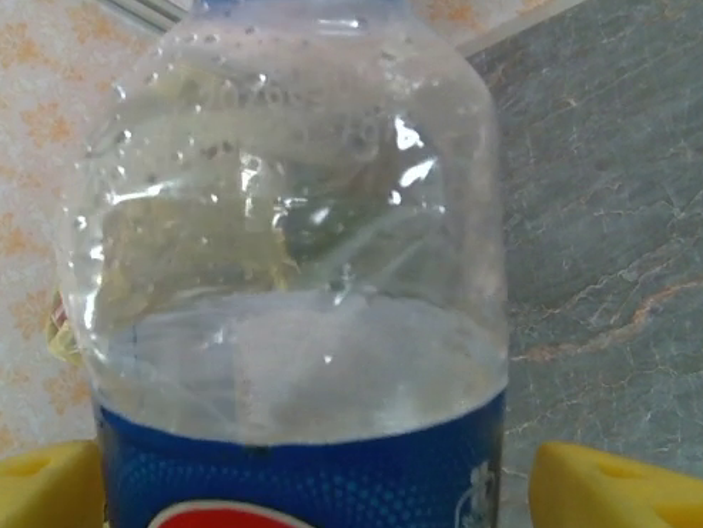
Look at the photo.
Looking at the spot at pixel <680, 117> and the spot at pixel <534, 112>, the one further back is the spot at pixel <534, 112>.
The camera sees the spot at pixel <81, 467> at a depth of 8.1 centimeters.
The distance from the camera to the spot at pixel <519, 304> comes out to 43.4 centimeters.
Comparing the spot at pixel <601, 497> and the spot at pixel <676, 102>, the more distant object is the spot at pixel <676, 102>.
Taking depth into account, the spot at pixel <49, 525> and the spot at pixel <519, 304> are 40.0 centimeters apart.
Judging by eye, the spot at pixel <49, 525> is 7.2 centimeters from the camera.
